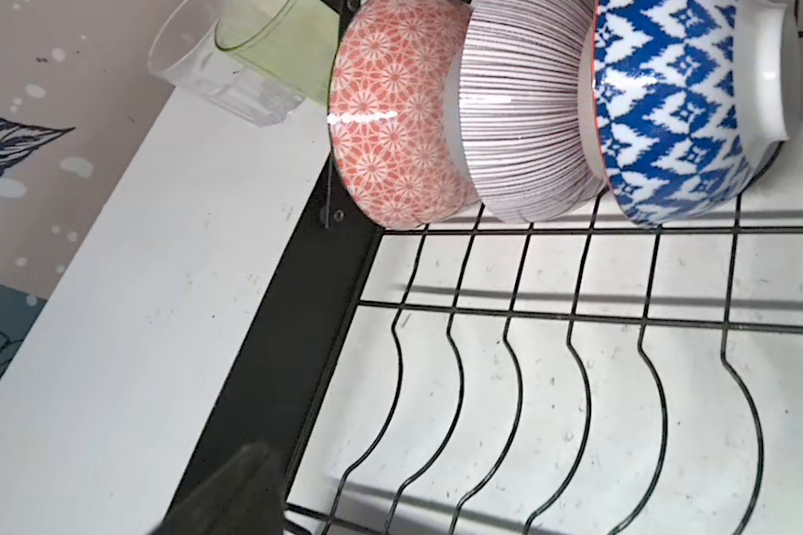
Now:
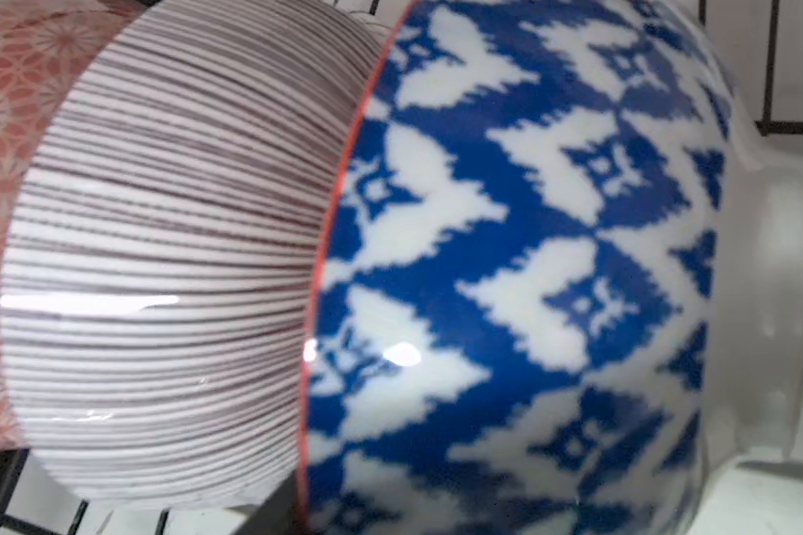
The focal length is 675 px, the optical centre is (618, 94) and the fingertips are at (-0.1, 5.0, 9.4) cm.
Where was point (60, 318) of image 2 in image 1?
[481, 103]
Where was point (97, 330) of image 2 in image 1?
[495, 108]
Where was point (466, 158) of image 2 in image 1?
[636, 22]
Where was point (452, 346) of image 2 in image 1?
[640, 82]
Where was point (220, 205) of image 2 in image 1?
[536, 56]
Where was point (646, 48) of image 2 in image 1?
out of view
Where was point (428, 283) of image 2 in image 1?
[630, 64]
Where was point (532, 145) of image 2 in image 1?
[658, 14]
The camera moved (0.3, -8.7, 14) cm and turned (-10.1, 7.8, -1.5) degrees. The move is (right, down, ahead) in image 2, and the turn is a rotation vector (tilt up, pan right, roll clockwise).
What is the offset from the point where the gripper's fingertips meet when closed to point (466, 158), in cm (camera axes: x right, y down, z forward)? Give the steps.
Same point in image 1: (636, 22)
Lens distortion: small, but non-square pixels can throw off triangulation
Estimated depth ≈ 8.1 cm
Right of the camera = (x - centre x) * depth / focal length = (466 - 618) * 8.1 / 675 = -1.8 cm
Down from the camera = (y - centre y) * depth / focal length = (158 - 94) * 8.1 / 675 = 0.8 cm
From the fingertips = (right, down, depth) - fingertips = (-1.8, 0.8, 8.1) - (-0.1, 5.0, 9.4) = (-1.7, -4.2, -1.3) cm
Between the fingers? no
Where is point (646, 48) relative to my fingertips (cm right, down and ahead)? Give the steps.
Same point in image 1: out of view, so can't triangulate
Estimated depth ≈ 9.7 cm
Right of the camera = (x - centre x) * depth / focal length = (646 - 618) * 9.7 / 675 = 0.4 cm
Down from the camera = (y - centre y) * depth / focal length = (48 - 94) * 9.7 / 675 = -0.7 cm
From the fingertips = (right, down, depth) - fingertips = (0.4, -0.7, 9.7) - (-0.1, 5.0, 9.4) = (0.5, -5.7, 0.3) cm
Between the fingers? no
